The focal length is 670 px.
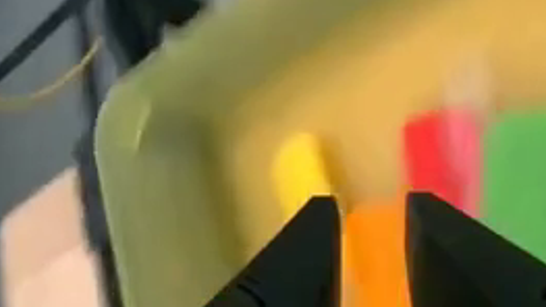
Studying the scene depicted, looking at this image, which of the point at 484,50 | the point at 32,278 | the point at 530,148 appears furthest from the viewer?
the point at 32,278

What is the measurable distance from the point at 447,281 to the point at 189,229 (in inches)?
8.12

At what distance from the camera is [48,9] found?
6.905ft

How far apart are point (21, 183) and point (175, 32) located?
72.24 inches

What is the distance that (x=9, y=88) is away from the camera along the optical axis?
7.137ft

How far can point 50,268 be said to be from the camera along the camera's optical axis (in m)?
0.40

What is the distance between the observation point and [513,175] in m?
0.22

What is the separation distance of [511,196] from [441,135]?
34mm

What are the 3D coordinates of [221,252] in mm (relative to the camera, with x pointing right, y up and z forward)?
(-21, -41, 289)

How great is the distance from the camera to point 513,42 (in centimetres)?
23.9

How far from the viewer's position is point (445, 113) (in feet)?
0.80

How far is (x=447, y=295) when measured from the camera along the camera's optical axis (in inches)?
3.27

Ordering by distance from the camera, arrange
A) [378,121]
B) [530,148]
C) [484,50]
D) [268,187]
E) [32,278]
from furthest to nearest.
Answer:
[32,278], [268,187], [378,121], [484,50], [530,148]

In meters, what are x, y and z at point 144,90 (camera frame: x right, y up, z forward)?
(-0.052, 0.026, 0.276)

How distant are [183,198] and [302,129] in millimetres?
59

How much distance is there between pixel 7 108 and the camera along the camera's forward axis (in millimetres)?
2150

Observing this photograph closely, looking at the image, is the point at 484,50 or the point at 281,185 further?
the point at 281,185

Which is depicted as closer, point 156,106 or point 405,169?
point 405,169

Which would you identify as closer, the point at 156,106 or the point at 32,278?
the point at 156,106

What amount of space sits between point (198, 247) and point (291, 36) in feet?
0.31

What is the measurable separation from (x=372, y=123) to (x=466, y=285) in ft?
0.66

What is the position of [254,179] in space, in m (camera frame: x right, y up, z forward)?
(-0.008, -0.011, 0.308)

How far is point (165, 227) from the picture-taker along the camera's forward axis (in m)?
0.27
